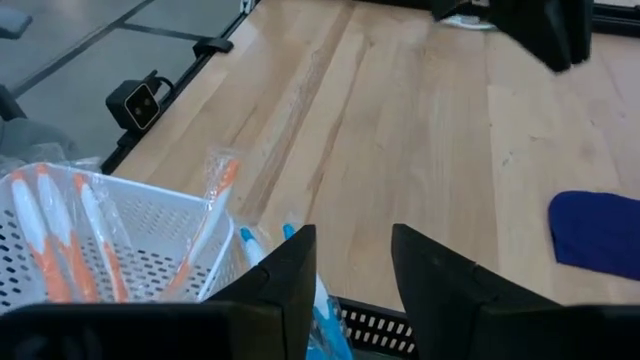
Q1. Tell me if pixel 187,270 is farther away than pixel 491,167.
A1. no

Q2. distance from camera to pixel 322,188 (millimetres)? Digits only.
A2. 353

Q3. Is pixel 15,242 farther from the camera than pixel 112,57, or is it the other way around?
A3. pixel 112,57

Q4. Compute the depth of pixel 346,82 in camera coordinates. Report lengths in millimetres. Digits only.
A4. 470

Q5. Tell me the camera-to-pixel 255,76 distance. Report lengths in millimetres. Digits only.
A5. 476

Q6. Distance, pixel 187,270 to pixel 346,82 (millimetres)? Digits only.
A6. 349

